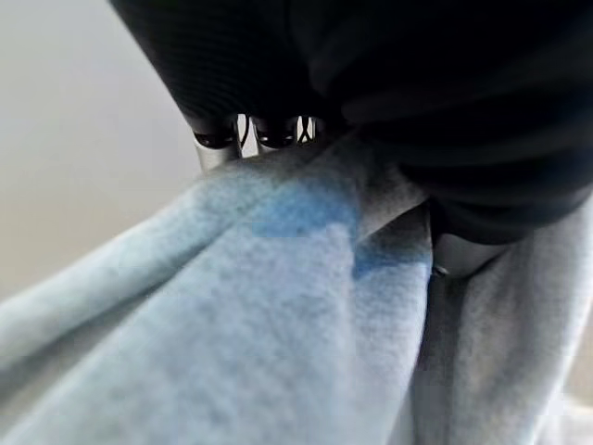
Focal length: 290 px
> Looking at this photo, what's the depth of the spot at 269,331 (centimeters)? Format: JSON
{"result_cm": 7.3}
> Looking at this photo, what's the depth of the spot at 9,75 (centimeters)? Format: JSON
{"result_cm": 36.7}
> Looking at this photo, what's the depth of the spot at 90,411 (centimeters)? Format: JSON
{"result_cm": 6.0}
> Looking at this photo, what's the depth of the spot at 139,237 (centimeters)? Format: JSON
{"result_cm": 8.3}
